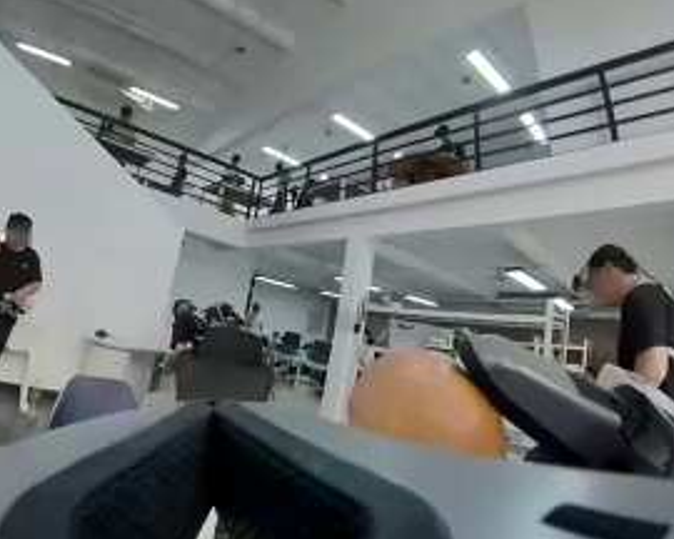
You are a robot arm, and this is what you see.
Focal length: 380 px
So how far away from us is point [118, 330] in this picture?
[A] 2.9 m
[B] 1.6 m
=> A
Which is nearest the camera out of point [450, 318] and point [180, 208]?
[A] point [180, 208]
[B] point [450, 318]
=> B
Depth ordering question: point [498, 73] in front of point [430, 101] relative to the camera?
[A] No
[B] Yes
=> B
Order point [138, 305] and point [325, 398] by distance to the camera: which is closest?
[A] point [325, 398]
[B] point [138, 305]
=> B
